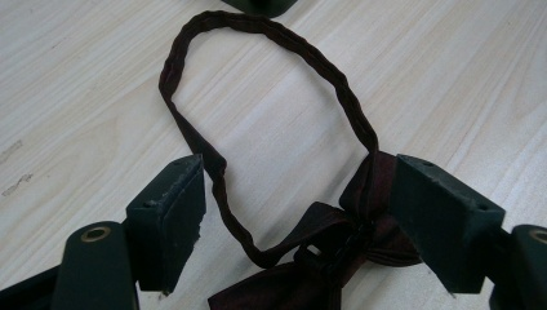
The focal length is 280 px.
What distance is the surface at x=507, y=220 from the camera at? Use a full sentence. Seen from the camera, the surface at x=507, y=220 lies at a depth of 13.1 cm.
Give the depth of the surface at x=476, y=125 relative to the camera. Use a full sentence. Measured from the camera, the surface at x=476, y=125 is 15.1 cm away.
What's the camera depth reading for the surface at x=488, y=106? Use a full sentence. The distance between the lens and the surface at x=488, y=106 is 15.5 cm.
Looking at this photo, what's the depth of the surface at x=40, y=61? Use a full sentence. The camera sees the surface at x=40, y=61 at a depth of 20.1 cm.
